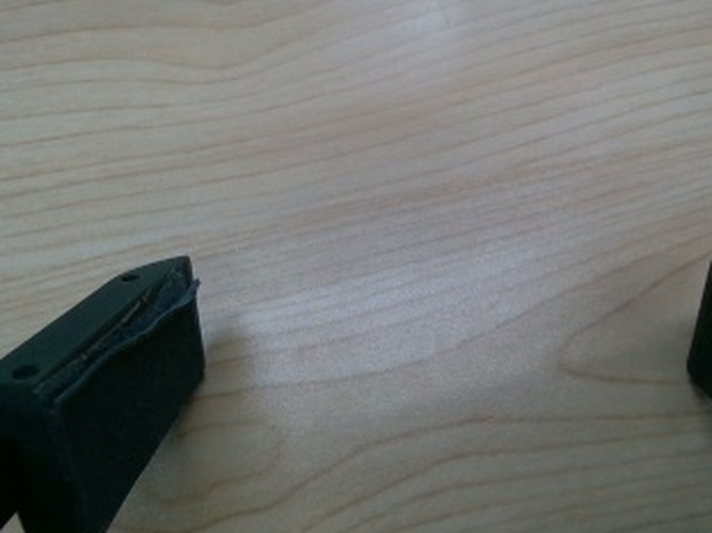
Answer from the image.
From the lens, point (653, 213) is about 13.2 centimeters away.
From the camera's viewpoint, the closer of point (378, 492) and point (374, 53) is point (378, 492).
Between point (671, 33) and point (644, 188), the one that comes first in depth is point (644, 188).
